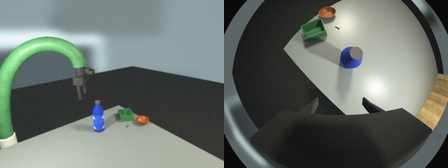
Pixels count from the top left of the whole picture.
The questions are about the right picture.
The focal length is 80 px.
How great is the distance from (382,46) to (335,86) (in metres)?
0.341

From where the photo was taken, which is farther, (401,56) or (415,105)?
(415,105)

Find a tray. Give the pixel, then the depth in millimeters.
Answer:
(313, 30), 319 millimeters

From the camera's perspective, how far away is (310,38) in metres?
0.305

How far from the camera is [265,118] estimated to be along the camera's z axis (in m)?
1.499

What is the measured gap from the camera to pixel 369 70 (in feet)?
1.164

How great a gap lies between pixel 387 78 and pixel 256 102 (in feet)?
10.064

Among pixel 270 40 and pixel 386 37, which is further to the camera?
pixel 270 40

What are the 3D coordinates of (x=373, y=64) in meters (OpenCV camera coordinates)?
(0.195, -0.100, 0.348)

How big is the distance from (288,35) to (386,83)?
1.673 m

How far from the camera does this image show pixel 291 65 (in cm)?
117.2

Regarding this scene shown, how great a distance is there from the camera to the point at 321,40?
0.333m

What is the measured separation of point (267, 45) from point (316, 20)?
1.792 metres

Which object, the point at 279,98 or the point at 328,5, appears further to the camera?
the point at 279,98

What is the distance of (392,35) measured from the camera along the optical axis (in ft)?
1.003

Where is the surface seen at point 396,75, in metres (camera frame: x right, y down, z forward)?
(0.364, -0.053, 0.352)

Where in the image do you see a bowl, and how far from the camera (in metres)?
(327,12), 0.292 metres

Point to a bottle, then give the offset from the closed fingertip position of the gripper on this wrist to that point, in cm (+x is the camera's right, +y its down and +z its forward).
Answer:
(353,55), offset (2.9, -9.9, -0.1)

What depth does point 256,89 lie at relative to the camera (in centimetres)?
131.4

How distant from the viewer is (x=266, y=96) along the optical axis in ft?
4.362
